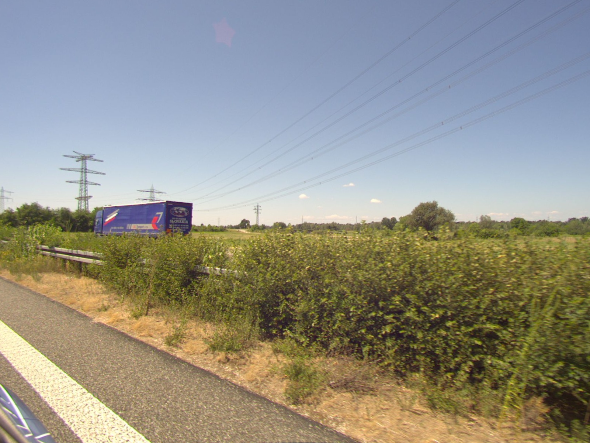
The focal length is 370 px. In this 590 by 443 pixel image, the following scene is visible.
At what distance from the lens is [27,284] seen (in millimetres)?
9350

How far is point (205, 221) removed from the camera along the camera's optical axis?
31.9 metres

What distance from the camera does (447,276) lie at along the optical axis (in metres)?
3.35

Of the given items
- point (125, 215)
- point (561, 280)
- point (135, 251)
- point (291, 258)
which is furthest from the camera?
point (125, 215)

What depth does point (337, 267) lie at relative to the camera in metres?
16.8

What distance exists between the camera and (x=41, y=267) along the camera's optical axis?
11387mm

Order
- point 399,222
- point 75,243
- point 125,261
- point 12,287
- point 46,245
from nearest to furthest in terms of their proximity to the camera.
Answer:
point 399,222 → point 125,261 → point 12,287 → point 75,243 → point 46,245

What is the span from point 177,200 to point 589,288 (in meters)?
30.3

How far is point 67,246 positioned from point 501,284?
39.7 feet

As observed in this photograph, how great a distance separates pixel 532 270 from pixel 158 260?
648cm

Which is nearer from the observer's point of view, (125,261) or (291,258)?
(291,258)

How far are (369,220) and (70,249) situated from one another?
10.2 meters

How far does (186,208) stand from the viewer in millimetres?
30623

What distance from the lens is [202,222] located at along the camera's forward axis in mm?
31574

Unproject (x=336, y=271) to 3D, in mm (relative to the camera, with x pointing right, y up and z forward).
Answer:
(1625, -1888, 14206)

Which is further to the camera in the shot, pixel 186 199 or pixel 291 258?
pixel 186 199

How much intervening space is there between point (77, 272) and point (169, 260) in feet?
18.1

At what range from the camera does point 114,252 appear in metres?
8.36

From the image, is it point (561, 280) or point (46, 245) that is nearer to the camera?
point (561, 280)

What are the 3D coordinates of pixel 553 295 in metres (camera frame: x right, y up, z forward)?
(1.98, -0.55, 2.77)

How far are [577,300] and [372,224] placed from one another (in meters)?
2.13

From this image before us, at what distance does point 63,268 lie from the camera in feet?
38.5

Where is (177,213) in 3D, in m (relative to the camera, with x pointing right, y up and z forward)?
(-9.60, 0.61, 30.30)
